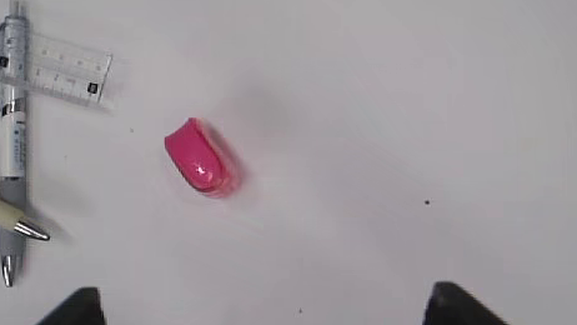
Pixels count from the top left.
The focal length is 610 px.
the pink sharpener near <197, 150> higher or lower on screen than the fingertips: higher
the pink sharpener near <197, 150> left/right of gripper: left
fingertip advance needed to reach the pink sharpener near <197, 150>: 6in
